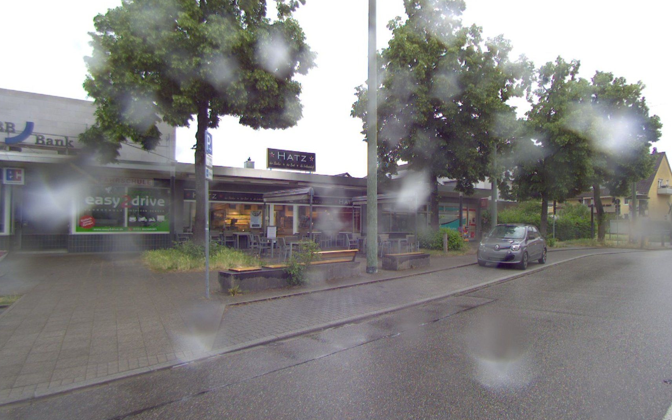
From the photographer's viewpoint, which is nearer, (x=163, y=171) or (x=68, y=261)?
(x=68, y=261)

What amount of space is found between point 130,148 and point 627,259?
60.9 feet

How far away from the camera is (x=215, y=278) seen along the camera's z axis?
8470mm

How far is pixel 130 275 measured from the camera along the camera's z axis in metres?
10.2

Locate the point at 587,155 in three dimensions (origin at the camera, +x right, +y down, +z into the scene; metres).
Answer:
(15.08, -3.16, 22.71)

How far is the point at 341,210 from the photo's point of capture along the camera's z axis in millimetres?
26190

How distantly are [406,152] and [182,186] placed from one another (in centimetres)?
1121

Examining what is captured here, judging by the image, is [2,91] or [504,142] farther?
[504,142]

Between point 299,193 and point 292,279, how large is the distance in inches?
208

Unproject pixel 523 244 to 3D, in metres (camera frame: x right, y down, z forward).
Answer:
(6.51, 1.14, 13.20)

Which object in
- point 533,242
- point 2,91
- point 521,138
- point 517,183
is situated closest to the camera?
point 533,242

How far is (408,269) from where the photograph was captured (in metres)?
12.0

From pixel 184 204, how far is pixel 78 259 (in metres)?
7.31

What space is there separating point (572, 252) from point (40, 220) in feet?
81.1

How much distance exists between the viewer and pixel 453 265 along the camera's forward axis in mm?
13221

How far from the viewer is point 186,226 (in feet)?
67.5

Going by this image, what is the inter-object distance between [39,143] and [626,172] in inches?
1303

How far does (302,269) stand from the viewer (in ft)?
30.8

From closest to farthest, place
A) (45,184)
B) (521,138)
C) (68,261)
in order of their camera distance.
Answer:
(68,261)
(45,184)
(521,138)

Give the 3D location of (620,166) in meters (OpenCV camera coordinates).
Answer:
(19.42, -2.88, 25.74)

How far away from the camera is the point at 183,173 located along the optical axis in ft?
59.9

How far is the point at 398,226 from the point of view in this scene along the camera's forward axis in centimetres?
2604
